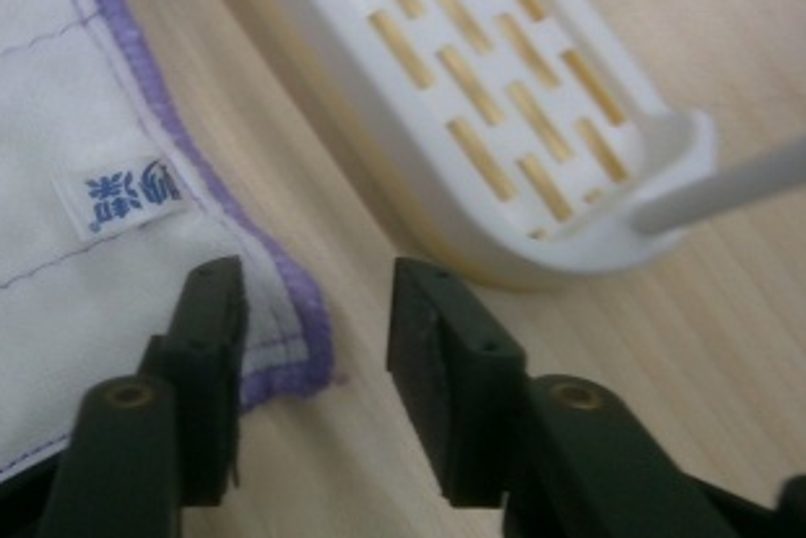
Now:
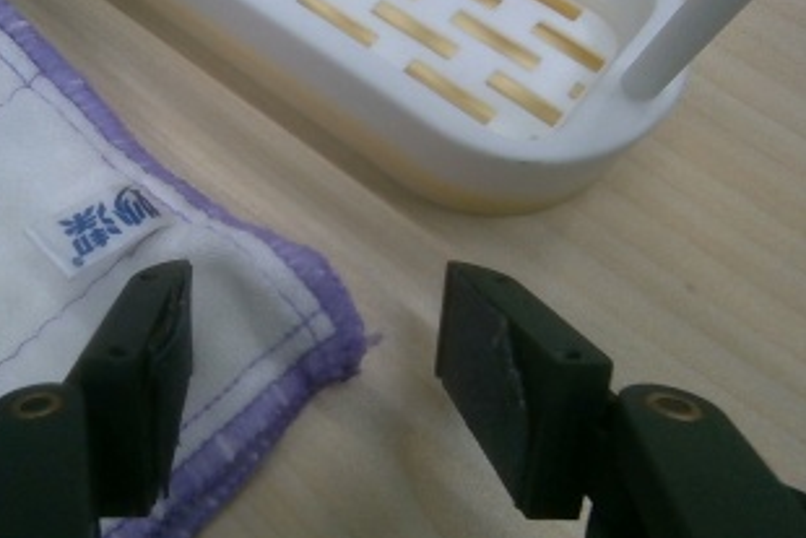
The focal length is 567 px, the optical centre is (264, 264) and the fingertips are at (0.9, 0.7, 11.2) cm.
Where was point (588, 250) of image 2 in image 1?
[549, 339]
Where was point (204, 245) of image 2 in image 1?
[213, 241]
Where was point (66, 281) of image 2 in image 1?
[73, 235]
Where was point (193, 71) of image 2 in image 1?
[246, 46]
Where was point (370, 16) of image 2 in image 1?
[433, 58]
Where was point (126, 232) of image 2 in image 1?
[146, 208]
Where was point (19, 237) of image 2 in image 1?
[38, 178]
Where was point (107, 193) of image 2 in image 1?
[137, 163]
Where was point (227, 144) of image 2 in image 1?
[258, 134]
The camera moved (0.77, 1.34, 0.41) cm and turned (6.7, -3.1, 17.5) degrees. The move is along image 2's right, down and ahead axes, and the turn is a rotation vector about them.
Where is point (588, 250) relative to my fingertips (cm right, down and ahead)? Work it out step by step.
In image 1: (549, 339)
Lens distortion: small
Without the rotation = (549, 339) rotated by (-6.7, 3.1, -17.5) degrees = (613, 311)
Parallax in y = 311 − 250 = 61 px
Pixels from centre = 311 − 264 = 47 px
Depth = (focal length × move down − pixels from centre × move ahead) ÷ parallax = (567 × 1.34 − 47 × 0.41) ÷ 61 = (759.78 − 19.27) ÷ 61 = 740.51 ÷ 61 = 12.1 cm
Right of the camera = (x − centre x) × depth ÷ focal length = (588 − 264) × 12.1 ÷ 567 = 6.9 cm
Down from the camera = (y − centre y) × depth ÷ focal length = (250 − 264) × 12.1 ÷ 567 = -0.3 cm
Offset = (right, down, depth) − fingertips = (6.9, -0.3, 12.1) − (0.9, 0.7, 11.2) = (6.0, -1.0, 0.9) cm
Would closing now pinch that exact spot? no
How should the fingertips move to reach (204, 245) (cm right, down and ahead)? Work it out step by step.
In image 1: (213, 241)
Lens distortion: small
Without the rotation = (213, 241) rotated by (-6.7, 3.1, -17.5) degrees = (249, 318)
Parallax in y = 318 − 245 = 73 px
Pixels from centre = 318 − 264 = 54 px
Depth = (focal length × move down − pixels from centre × move ahead) ÷ parallax = (567 × 1.34 − 54 × 0.41) ÷ 73 = (759.78 − 22.14) ÷ 73 = 737.64 ÷ 73 = 10.1 cm
Right of the camera = (x − centre x) × depth ÷ focal length = (204 − 264) × 10.1 ÷ 567 = -1.1 cm
Down from the camera = (y − centre y) × depth ÷ focal length = (245 − 264) × 10.1 ÷ 567 = -0.3 cm
Offset = (right, down, depth) − fingertips = (-1.1, -0.3, 10.1) − (0.9, 0.7, 11.2) = (-2.0, -1.0, -1.1) cm
Would closing now pinch that exact spot? maybe
